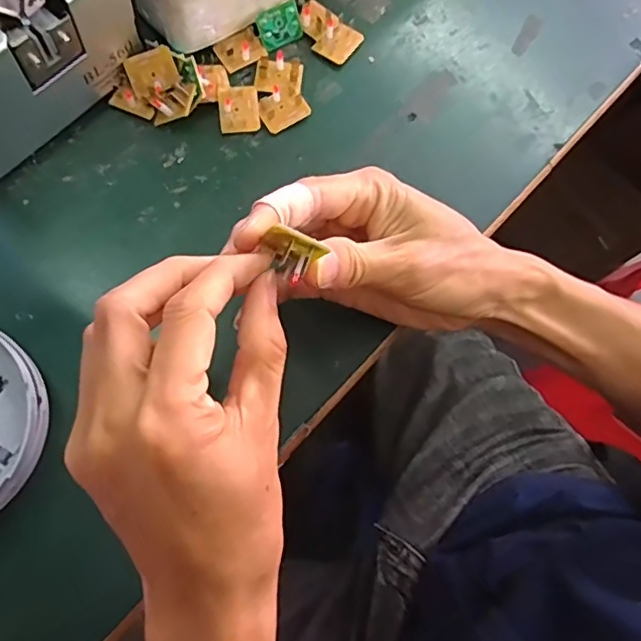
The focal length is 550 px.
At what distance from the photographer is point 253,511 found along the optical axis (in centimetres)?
19.7

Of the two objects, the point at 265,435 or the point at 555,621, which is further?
the point at 555,621

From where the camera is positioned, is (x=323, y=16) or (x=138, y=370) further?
(x=323, y=16)

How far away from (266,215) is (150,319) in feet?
0.20

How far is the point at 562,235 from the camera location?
0.87 meters

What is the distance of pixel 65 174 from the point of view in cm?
31.9

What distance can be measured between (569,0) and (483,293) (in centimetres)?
27.4

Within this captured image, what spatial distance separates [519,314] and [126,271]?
214 millimetres

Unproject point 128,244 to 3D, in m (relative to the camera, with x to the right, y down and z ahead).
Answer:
(-0.112, -0.044, 0.313)

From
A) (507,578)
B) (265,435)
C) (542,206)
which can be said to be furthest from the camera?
(542,206)

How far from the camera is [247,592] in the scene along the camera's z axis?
201 mm

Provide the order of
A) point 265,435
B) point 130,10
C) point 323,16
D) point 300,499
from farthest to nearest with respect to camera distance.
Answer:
1. point 300,499
2. point 323,16
3. point 130,10
4. point 265,435

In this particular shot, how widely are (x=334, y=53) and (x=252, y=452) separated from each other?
0.28m

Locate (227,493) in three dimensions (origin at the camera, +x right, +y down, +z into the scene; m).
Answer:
(-0.031, 0.057, 0.185)

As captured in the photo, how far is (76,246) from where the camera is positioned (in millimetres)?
310

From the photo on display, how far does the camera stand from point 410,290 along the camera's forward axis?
256 mm

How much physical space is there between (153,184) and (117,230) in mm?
36

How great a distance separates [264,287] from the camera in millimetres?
213

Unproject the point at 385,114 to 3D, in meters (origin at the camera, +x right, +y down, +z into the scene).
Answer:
(0.042, -0.136, 0.363)

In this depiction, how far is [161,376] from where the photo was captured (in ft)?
0.58

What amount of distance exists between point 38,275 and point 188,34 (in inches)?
6.70

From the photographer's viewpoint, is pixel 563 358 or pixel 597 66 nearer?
pixel 563 358

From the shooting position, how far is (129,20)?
30.7 centimetres
